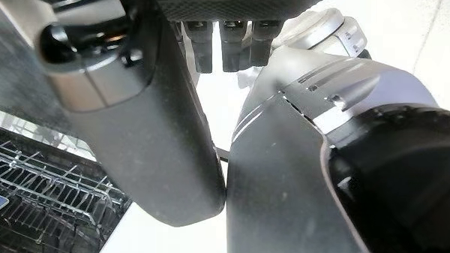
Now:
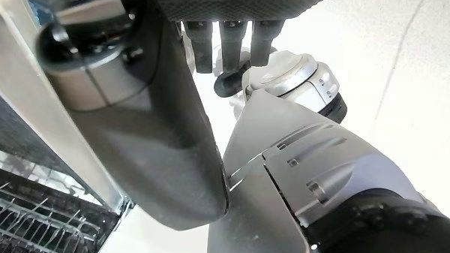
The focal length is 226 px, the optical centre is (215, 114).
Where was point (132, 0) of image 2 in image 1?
on the gripper
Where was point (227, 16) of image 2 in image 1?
on the gripper
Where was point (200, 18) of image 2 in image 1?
on the gripper
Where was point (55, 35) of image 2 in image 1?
on the gripper
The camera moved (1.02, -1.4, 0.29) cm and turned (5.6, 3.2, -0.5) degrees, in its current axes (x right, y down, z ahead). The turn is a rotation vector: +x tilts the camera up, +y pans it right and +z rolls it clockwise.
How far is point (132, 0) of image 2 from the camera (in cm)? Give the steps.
Match in image 1: it moves with the camera, so can't triangulate
Estimated depth ≈ 5.0 cm
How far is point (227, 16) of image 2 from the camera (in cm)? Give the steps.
Match in image 1: it moves with the camera, so can't triangulate
Estimated depth ≈ 8.2 cm
